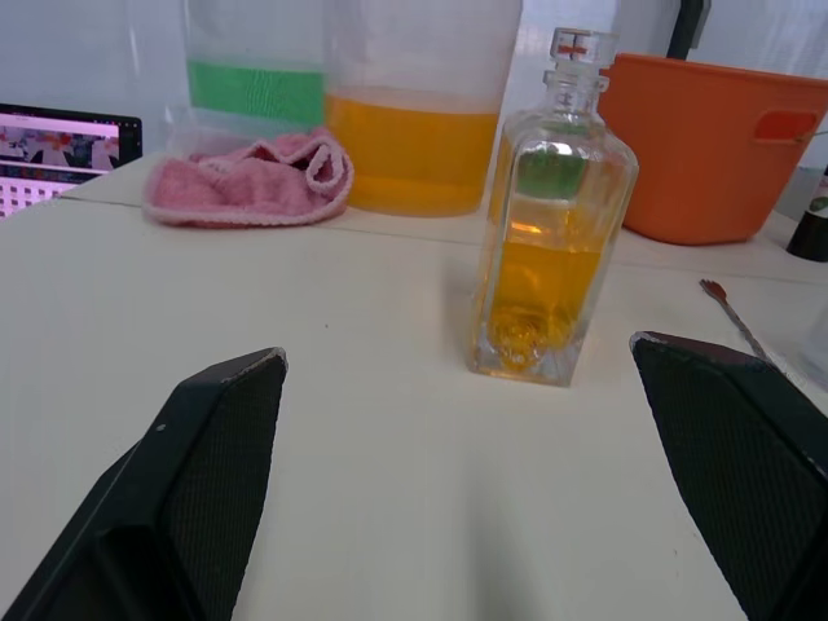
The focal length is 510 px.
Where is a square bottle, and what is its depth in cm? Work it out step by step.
Position in the image: (550, 220)
Edge pixels: (532, 382), (588, 29)
Apparent size = sqrt((588 - 532)^2 + (382 - 29)^2) = 357 px
True size: about 16.1 cm
Distance = focal length * true size / apparent size = 510 * 16.1 / 357 = 23.0 cm
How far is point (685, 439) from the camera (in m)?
0.084
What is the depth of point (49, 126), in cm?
71.2
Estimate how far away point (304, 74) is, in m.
0.514
